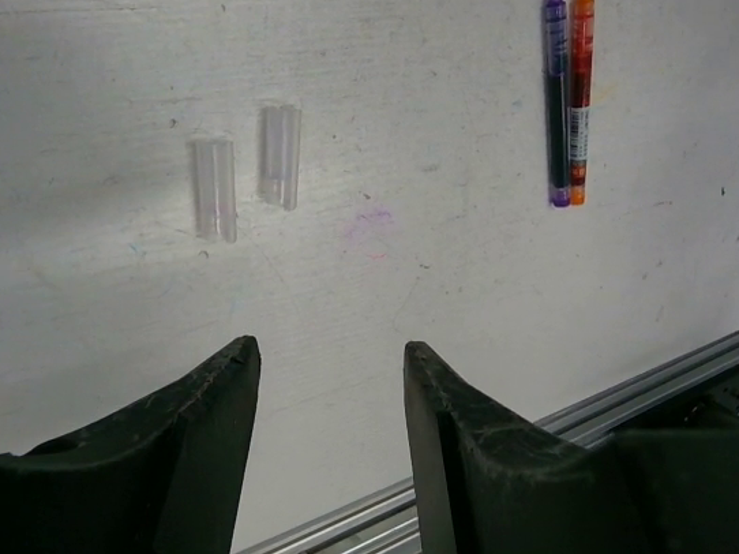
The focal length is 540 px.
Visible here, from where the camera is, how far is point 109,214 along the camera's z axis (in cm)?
20.3

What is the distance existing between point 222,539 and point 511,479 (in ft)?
0.273

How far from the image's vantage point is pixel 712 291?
46.6cm

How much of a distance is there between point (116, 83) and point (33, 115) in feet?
0.098

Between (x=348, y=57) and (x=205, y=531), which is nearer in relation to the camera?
(x=205, y=531)

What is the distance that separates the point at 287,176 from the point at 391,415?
16.7 centimetres

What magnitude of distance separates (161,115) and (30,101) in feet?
0.141

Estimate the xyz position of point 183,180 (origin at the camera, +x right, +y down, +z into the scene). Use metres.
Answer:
(-0.075, -0.039, 0.213)

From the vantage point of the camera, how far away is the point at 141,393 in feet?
0.780

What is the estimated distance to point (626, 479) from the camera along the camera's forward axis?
3.7 centimetres

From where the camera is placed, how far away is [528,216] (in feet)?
1.045

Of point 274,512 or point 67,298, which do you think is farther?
point 274,512

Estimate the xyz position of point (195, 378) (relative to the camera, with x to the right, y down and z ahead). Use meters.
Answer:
(-0.037, 0.021, 0.111)

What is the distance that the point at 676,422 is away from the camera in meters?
0.521

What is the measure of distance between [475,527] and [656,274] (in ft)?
1.321

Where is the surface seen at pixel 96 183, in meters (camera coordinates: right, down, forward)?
(-0.102, -0.035, 0.197)

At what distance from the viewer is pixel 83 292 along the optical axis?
209 mm

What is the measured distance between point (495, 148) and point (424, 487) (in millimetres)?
216

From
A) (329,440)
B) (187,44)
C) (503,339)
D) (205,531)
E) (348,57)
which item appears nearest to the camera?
(205,531)

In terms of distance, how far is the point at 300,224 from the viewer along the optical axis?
246 millimetres

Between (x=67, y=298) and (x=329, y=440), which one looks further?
(x=329, y=440)

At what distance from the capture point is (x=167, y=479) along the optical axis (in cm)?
7.9

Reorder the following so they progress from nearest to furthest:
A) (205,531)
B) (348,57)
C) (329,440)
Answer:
(205,531), (348,57), (329,440)
